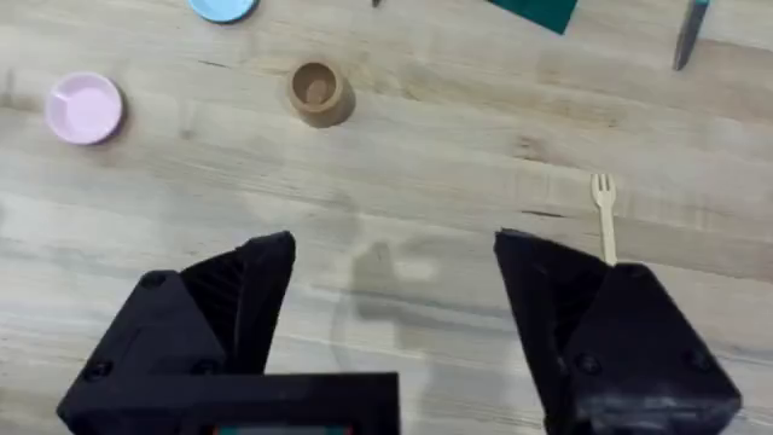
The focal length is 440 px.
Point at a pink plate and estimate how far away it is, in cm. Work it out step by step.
Position in the image: (85, 104)
Endpoints: (46, 108), (122, 108)
Size in the image = 122 - 46 = 76 px
Physical size ≈ 8.0 cm
Distance from the camera = focal length · physical size / size in the image = 440 · 8.0 / 76 = 46.3 cm
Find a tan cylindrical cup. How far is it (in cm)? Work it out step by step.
Position in the image: (320, 92)
Endpoints: (301, 64), (340, 122)
Size in the image = √((340 - 301)² + (122 - 64)²) = 70 px
Physical size ≈ 7.1 cm
Distance from the camera = focal length · physical size / size in the image = 440 · 7.1 / 70 = 44.6 cm
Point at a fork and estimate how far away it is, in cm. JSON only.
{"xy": [602, 181], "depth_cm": 49.8}
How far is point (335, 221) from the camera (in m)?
0.48
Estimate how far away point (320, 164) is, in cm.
48.9
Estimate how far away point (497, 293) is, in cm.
48.4
